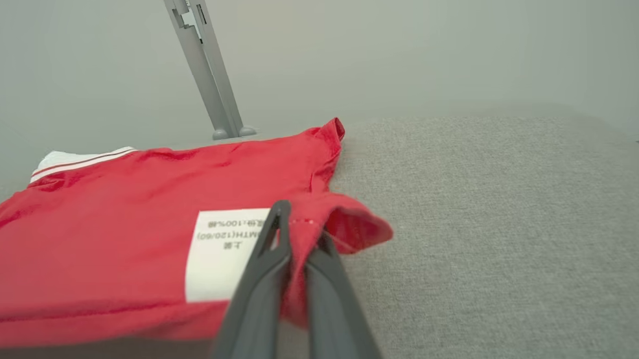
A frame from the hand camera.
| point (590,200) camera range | 26 centimeters. |
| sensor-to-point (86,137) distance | 77 centimeters. |
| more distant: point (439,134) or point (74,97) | Point (74,97). |
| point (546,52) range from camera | 64 centimeters. |
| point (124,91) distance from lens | 69 centimeters. |
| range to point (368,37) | 62 centimeters. |
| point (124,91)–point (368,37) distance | 55 centimeters. |
